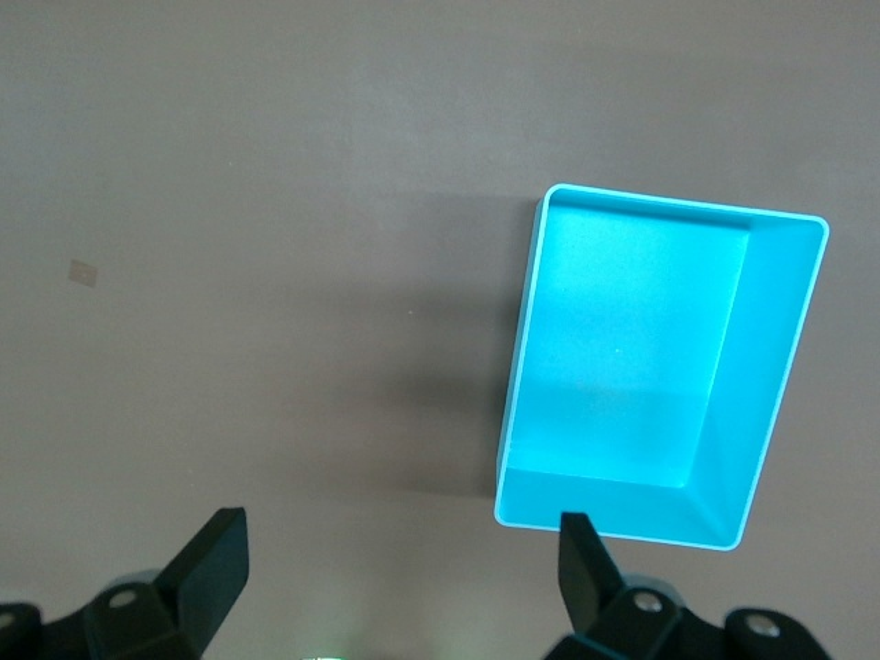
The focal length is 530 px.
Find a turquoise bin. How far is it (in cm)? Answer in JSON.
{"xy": [664, 310], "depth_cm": 55.7}
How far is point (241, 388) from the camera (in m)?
0.589
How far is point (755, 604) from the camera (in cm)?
64.1
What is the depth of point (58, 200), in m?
0.544
